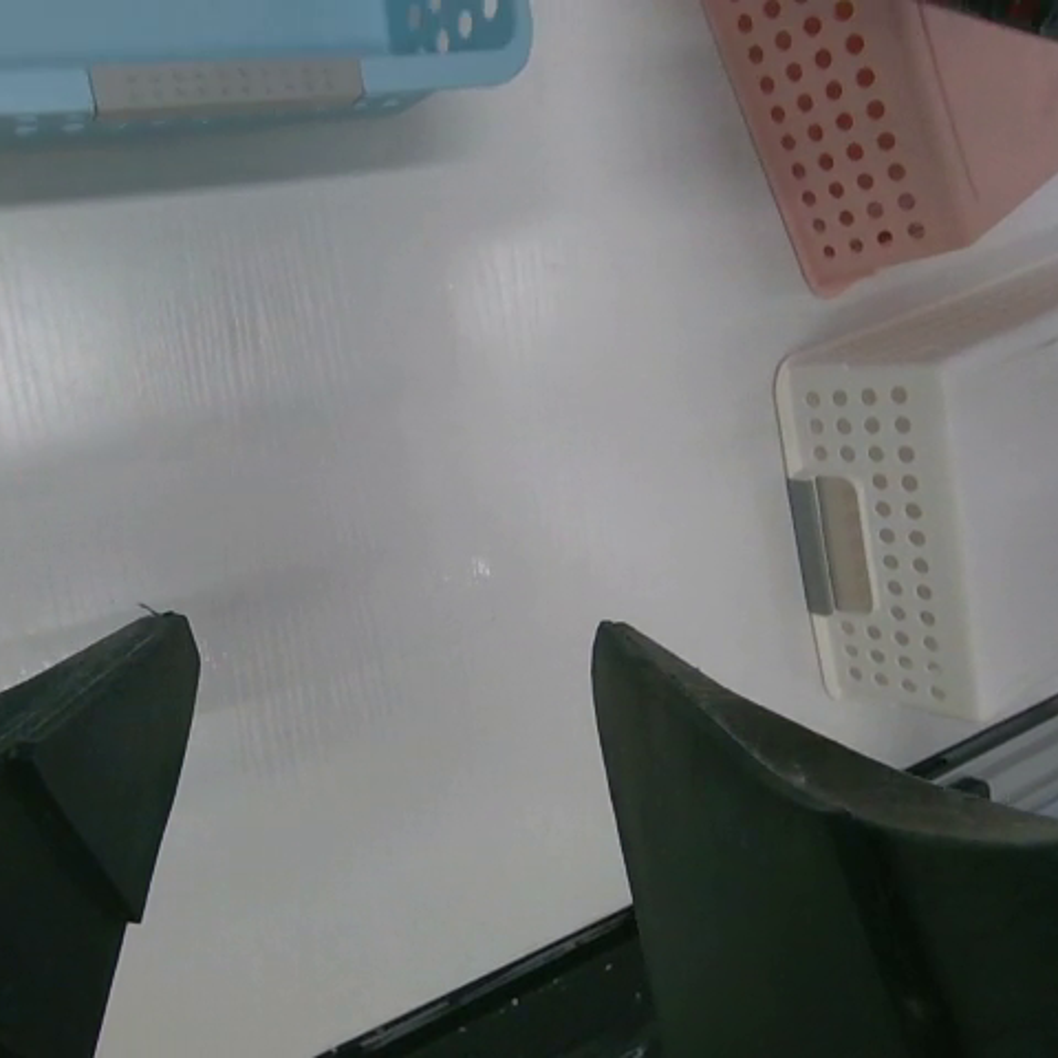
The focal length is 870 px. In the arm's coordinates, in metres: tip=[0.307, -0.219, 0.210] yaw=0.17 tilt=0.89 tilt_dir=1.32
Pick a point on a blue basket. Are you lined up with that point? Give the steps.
Blue basket: at (164, 82)
Where the gripper would land if lowered straight down: (166, 530)
Offset right in the picture ≈ -0.012 m
Offset up in the picture ≈ 0.132 m
Picture right, in the arm's axes = (cos(yaw), sin(yaw)) = (cos(0.17), sin(0.17)) = (0.986, 0.169)
Picture up, in the arm's axes = (-sin(yaw), cos(yaw)) = (-0.169, 0.986)
Move = offset right · picture right + offset up · picture up = -0.012 · (0.986, 0.169) + 0.132 · (-0.169, 0.986) = (-0.034, 0.128) m
Goal = tip + move = (0.307, -0.219) + (-0.034, 0.128) = (0.273, -0.091) m
Length of the move = √((-0.034)² + 0.128²) = 0.132 m
Lined up (within 0.02 m)? 0.132 ≥ 0.02, so no
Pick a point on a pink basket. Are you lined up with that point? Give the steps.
Pink basket: at (907, 120)
Where the gripper would land if lowered straight down: (166, 530)
Offset right in the picture ≈ 0.296 m
Offset up in the picture ≈ 0.171 m
Picture right, in the arm's axes = (cos(yaw), sin(yaw)) = (cos(0.17), sin(0.17)) = (0.986, 0.169)
Picture up, in the arm's axes = (-sin(yaw), cos(yaw)) = (-0.169, 0.986)
Move = offset right · picture right + offset up · picture up = 0.296 · (0.986, 0.169) + 0.171 · (-0.169, 0.986) = (0.263, 0.219) m
Goal = tip + move = (0.307, -0.219) + (0.263, 0.219) = (0.570, 0.000) m
Length of the move = √(0.263² + 0.219²) = 0.342 m
Lined up (within 0.02 m)? 0.342 ≥ 0.02, so no
